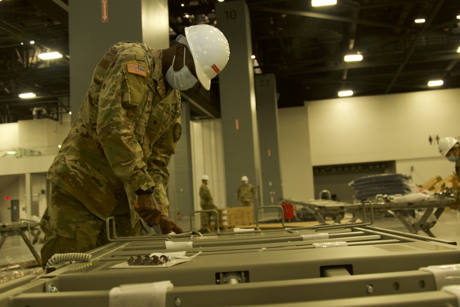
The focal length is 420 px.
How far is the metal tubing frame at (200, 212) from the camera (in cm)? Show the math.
Edges: (189, 221), (218, 221)
True size ~ 15.6 cm
Apparent size = 218 - 189 = 29 px
Depth = focal length * true size / apparent size = 420 * 15.6 / 29 = 225.9 cm
